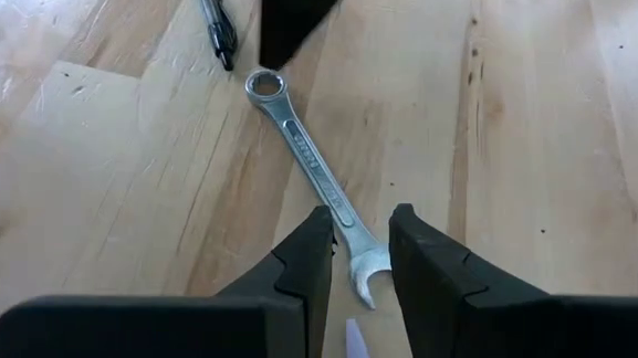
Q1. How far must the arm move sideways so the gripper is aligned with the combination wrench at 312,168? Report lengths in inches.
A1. 0.8 left

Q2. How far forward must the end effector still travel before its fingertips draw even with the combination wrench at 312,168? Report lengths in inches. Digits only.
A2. 2.6

